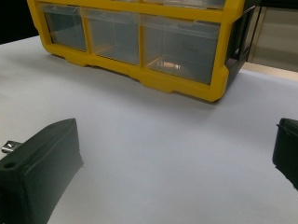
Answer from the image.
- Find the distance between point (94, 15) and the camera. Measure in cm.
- 32.4 centimeters
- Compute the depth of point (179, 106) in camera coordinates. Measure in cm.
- 27.9 centimeters
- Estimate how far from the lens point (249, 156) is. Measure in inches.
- 7.9 inches
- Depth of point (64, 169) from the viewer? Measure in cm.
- 7.8 centimeters
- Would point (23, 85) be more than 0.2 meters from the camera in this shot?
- yes
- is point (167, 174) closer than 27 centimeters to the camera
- yes
